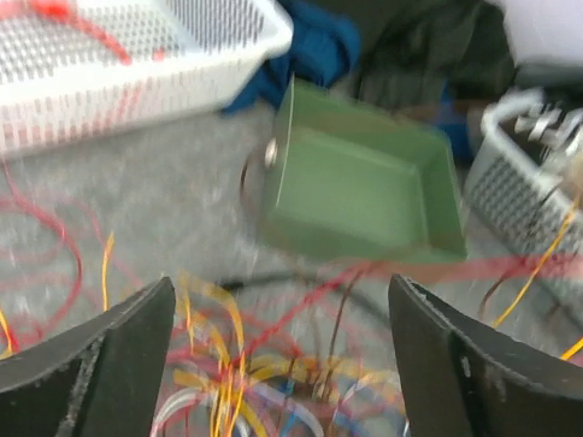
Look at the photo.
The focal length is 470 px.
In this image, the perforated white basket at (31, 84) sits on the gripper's left.
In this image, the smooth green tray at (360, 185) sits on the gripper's right.
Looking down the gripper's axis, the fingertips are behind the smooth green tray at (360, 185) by 30.4 centimeters.
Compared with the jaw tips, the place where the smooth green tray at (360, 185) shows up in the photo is higher.
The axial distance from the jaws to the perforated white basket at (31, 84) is 20.4 centimeters.
